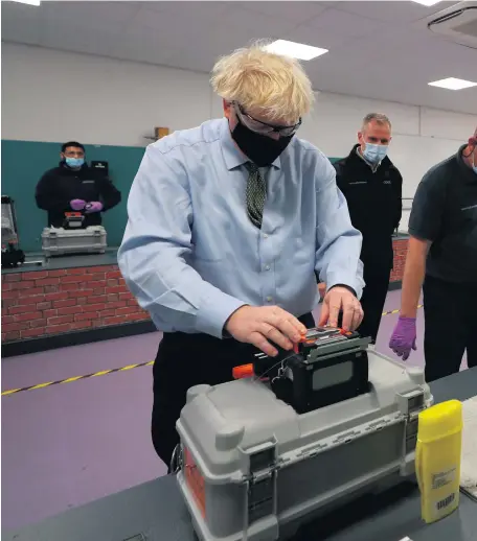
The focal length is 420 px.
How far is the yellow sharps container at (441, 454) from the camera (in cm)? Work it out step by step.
Edge pixels: (441, 402), (436, 521)
True span ≈ 20.1 cm
Span in pixels = √((441 - 436)² + (521 - 402)²) = 119 px
Depth = focal length × true span / span in pixels = 420 × 20.1 / 119 = 70.9 cm
